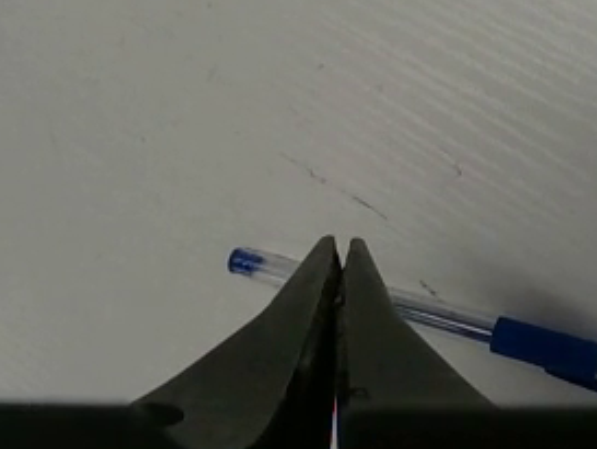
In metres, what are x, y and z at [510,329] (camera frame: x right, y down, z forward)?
(0.058, 0.029, 0.234)

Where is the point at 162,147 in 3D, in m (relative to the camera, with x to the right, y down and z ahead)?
(-0.043, -0.025, 0.278)

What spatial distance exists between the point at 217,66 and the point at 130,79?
0.033 meters

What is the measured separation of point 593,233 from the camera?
0.224 meters

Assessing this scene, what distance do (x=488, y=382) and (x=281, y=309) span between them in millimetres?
147

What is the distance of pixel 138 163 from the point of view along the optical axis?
0.284 m

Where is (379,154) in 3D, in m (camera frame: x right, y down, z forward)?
(0.023, -0.020, 0.245)

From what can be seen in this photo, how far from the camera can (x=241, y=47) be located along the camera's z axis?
258mm

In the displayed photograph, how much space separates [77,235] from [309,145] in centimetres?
9.5

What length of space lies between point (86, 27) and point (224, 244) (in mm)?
84

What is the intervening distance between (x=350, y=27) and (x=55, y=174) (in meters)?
0.120

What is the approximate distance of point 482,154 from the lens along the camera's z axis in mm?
232

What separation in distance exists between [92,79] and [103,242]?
0.179ft

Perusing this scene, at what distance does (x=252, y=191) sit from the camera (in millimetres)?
267

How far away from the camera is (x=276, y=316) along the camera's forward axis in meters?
0.112

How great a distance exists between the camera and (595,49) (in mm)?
213

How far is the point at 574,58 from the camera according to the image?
0.216 m

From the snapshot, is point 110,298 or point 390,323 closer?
point 390,323

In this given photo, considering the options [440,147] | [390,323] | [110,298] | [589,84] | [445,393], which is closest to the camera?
[445,393]

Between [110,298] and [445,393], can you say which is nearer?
[445,393]

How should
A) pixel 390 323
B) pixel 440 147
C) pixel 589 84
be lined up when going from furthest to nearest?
pixel 440 147
pixel 589 84
pixel 390 323

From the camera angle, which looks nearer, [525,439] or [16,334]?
[525,439]

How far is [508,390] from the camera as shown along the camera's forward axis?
9.60 inches
